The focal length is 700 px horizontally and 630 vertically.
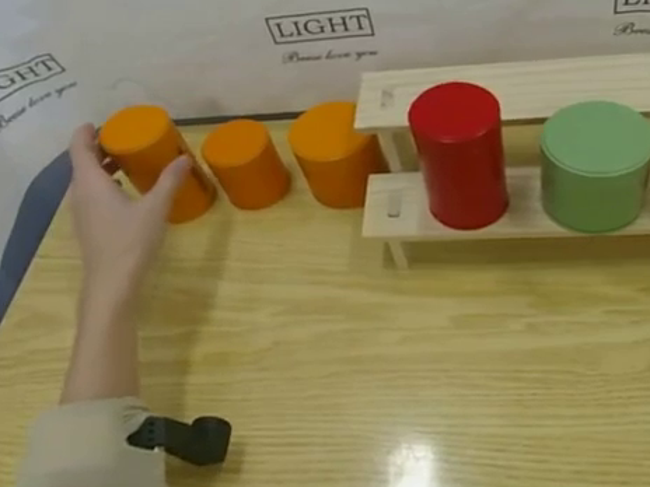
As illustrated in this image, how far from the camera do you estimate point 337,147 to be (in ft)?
1.84

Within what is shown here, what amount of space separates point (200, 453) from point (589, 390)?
0.842 feet

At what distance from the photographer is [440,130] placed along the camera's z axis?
0.44 metres

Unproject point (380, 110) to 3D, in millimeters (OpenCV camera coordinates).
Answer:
(42, -111, 521)

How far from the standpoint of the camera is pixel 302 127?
1.878ft

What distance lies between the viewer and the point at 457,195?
0.47 m

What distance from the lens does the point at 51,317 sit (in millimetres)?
635

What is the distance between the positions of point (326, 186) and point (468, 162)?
0.545 ft

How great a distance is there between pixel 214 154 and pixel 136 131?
6.7 centimetres

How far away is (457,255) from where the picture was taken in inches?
21.48

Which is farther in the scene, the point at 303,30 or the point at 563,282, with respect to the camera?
the point at 303,30

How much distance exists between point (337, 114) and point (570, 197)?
0.20m

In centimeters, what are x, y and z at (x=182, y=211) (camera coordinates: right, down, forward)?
(-12.5, -3.3, 63.9)

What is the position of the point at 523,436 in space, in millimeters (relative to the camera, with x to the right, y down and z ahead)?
(130, 137, 467)

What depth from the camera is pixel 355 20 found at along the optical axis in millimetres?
583

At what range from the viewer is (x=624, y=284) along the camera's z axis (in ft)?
1.66

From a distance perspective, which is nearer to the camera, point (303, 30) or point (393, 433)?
point (393, 433)

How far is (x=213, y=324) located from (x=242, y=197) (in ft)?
0.40

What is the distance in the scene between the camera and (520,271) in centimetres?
53.1

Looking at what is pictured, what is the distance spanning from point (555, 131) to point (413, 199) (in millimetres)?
129
